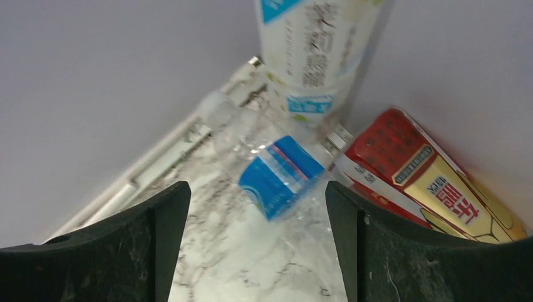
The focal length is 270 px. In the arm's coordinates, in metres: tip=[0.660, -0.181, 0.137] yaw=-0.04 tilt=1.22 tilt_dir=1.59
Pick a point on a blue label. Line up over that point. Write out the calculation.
Blue label: pixel (280, 174)
Going straight down, the gripper lands at: (270, 202)
Gap right in the image ≈ 0.008 m
Gap up in the image ≈ 0.018 m
Image right, in the arm's axes = (cos(yaw), sin(yaw)) = (cos(-0.04), sin(-0.04)) = (0.999, -0.040)
Image up, in the arm's axes = (-sin(yaw), cos(yaw)) = (0.040, 0.999)
Move = gap right · image right + gap up · image up = 0.008 · (0.999, -0.040) + 0.018 · (0.040, 0.999) = (0.009, 0.018) m
Target = tip + move = (0.660, -0.181) + (0.009, 0.018) = (0.669, -0.163) m
Length of the move = √(0.009² + 0.018²) = 0.02012 m
Lined up to begin with (within 0.02 m)? 0.02012 ≥ 0.02, so no
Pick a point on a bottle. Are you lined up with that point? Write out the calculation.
Bottle: pixel (263, 158)
Going straight down, the gripper lands at: (270, 202)
Gap right in the image ≈ -0.003 m
Gap up in the image ≈ 0.031 m
Image right, in the arm's axes = (cos(yaw), sin(yaw)) = (cos(-0.04), sin(-0.04)) = (0.999, -0.040)
Image up, in the arm's axes = (-sin(yaw), cos(yaw)) = (0.040, 0.999)
Move = gap right · image right + gap up · image up = -0.003 · (0.999, -0.040) + 0.031 · (0.040, 0.999) = (-0.002, 0.031) m
Target = tip + move = (0.660, -0.181) + (-0.002, 0.031) = (0.658, -0.150) m
Length of the move = √((-0.002)² + 0.031²) = 0.031 m
Lined up (within 0.02 m)? 0.031 ≥ 0.02, so no
